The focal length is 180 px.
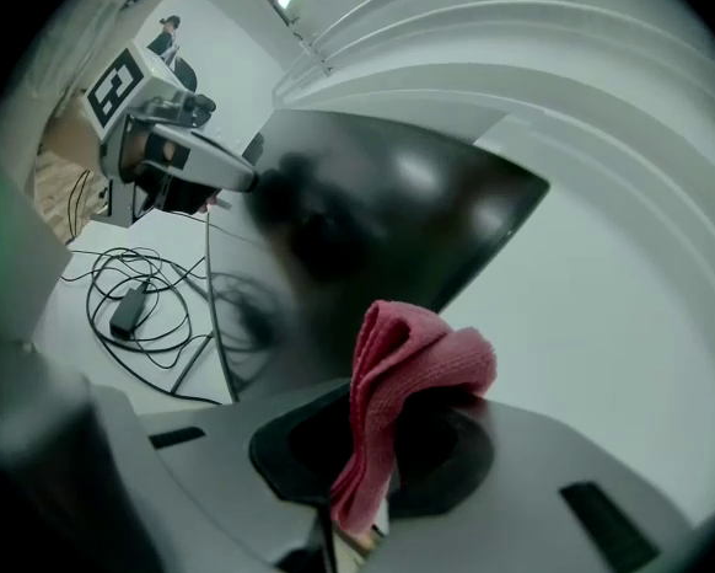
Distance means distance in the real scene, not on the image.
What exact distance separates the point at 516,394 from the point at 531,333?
0.410 ft

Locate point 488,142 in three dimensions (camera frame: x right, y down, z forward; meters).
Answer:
(0.378, -0.436, 0.394)

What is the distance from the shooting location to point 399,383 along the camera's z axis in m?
0.069

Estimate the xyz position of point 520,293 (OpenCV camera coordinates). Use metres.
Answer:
(0.337, 0.013, 0.306)

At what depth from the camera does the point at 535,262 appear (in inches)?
11.71

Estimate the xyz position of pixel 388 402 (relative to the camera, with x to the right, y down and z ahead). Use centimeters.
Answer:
(1.3, 4.9, 7.0)

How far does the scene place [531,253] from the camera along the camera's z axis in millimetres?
305

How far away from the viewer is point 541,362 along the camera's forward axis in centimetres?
24.7

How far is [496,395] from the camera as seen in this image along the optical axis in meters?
0.281

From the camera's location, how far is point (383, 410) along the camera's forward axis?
0.071m

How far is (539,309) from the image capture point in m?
0.274

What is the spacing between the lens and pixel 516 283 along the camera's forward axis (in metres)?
0.314

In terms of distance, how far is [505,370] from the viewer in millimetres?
285

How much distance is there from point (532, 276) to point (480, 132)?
68.4cm
